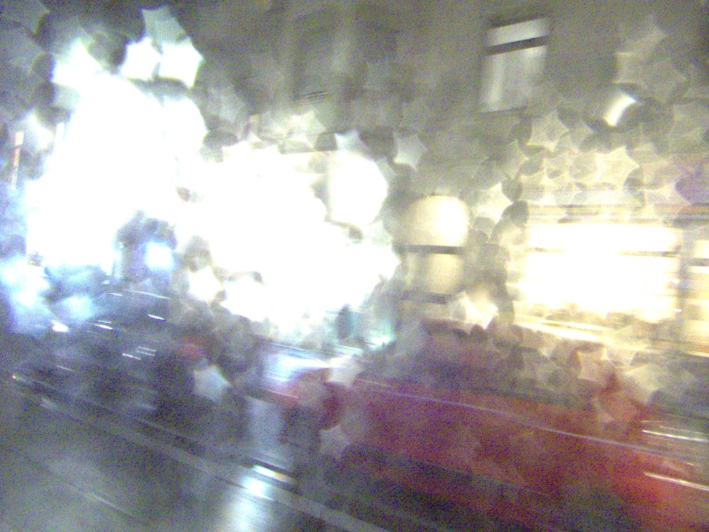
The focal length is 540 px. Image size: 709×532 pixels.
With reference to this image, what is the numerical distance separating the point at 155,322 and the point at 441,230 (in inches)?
249

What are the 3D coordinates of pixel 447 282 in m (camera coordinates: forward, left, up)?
(13.64, -2.34, -0.40)

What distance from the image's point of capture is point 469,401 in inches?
153

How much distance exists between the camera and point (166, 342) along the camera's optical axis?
20.6 ft

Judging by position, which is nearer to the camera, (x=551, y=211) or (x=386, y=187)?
(x=551, y=211)

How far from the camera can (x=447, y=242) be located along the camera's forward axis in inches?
443

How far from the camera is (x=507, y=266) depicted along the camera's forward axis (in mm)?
10237

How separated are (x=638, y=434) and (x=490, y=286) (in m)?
7.18

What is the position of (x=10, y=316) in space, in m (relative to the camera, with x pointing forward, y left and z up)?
(13.96, 9.03, -1.28)

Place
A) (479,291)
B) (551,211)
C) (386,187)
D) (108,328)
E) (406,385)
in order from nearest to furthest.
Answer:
1. (406,385)
2. (108,328)
3. (551,211)
4. (479,291)
5. (386,187)

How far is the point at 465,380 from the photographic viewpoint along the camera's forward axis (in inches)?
156

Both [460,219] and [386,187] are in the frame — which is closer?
[460,219]

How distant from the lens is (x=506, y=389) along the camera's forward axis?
3.82 meters

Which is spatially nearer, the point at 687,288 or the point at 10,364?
the point at 687,288

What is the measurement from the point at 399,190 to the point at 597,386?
28.0 feet

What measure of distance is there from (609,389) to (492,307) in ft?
22.4

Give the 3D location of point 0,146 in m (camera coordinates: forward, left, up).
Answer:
(25.94, 16.92, 5.49)

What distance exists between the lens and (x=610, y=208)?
925 centimetres

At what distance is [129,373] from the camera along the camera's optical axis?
6.50m

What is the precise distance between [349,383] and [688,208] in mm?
3788

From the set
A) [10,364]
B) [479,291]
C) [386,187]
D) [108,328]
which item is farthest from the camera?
[386,187]

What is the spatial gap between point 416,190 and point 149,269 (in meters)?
10.2

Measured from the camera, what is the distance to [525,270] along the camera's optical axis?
32.6ft
